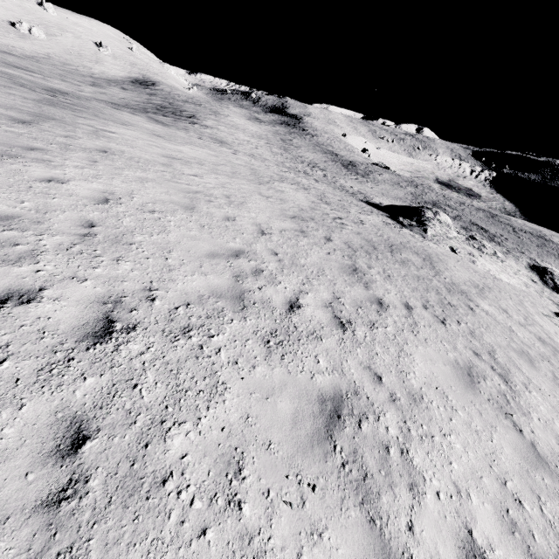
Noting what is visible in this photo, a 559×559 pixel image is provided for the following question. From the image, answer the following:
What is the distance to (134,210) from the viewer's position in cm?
650

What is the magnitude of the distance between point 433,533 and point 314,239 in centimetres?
829

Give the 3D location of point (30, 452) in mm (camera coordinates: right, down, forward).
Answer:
(-1992, 1378, 2232)

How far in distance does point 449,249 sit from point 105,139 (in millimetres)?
23505

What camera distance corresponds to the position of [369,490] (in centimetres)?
308

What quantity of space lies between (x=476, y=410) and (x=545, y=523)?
1629mm

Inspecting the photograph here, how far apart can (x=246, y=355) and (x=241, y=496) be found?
1740 mm

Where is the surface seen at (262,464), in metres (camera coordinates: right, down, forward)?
(-0.17, 1.88, 2.84)

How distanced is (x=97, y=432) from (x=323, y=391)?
273 cm

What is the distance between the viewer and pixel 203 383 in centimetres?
338

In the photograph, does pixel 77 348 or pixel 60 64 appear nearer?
pixel 77 348

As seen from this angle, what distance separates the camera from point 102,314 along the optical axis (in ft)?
11.9

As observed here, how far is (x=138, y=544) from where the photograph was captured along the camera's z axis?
2.04 metres

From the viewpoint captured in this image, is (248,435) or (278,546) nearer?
(278,546)

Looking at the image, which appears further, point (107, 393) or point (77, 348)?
point (77, 348)

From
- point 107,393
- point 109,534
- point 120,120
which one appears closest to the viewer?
point 109,534

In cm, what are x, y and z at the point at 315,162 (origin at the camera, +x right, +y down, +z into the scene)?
(738, -2393, 5694)

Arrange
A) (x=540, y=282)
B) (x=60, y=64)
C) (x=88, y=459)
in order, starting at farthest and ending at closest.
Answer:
(x=60, y=64), (x=540, y=282), (x=88, y=459)

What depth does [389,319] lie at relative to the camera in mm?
6918

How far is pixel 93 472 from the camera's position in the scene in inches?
89.5

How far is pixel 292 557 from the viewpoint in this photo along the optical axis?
2.34 meters

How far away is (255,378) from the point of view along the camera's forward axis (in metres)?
3.73

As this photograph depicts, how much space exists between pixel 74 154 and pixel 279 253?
6478 mm
